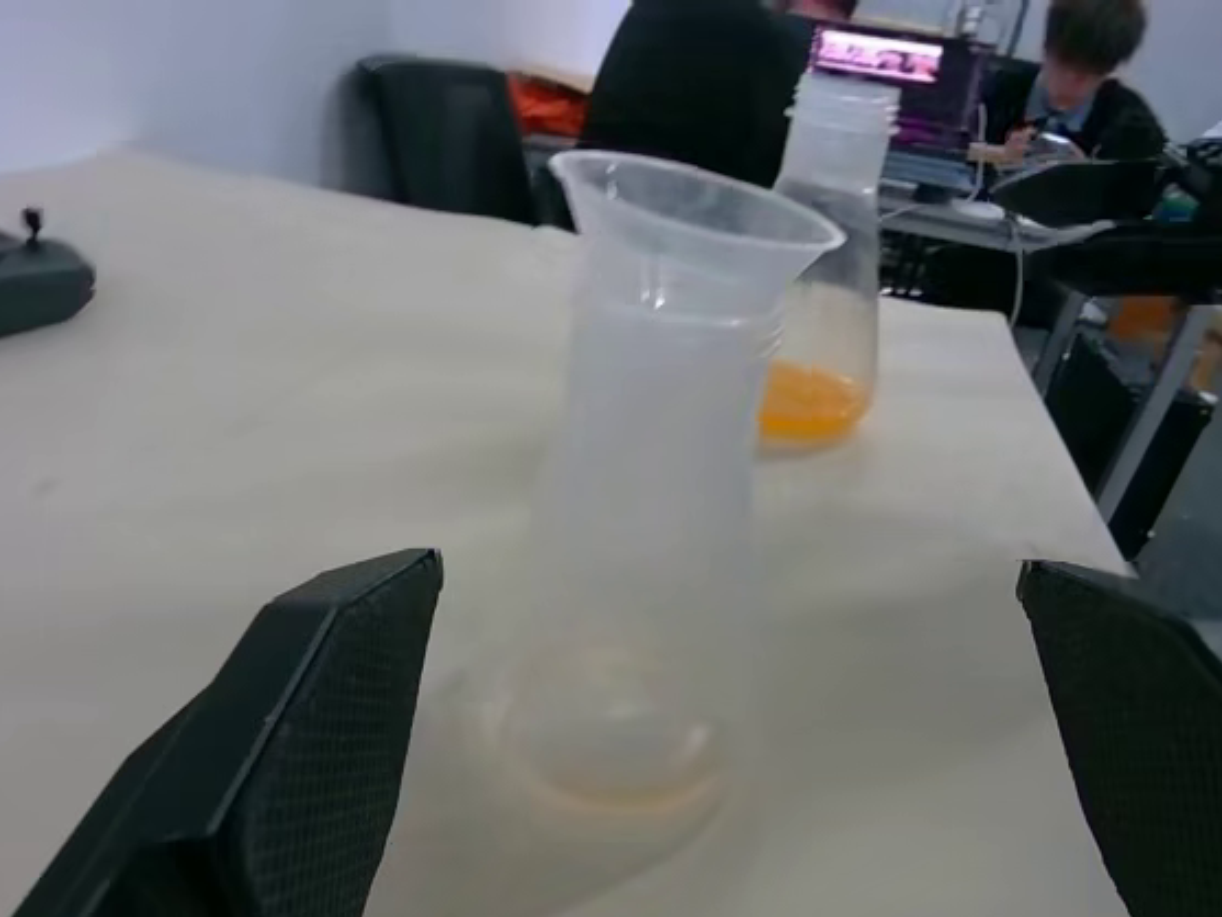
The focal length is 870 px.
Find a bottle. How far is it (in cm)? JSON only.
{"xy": [834, 174], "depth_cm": 37.7}
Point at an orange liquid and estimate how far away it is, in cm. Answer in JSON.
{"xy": [815, 404], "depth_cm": 44.9}
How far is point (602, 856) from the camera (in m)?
0.215
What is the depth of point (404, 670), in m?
0.089
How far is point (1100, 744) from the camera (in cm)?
8.4
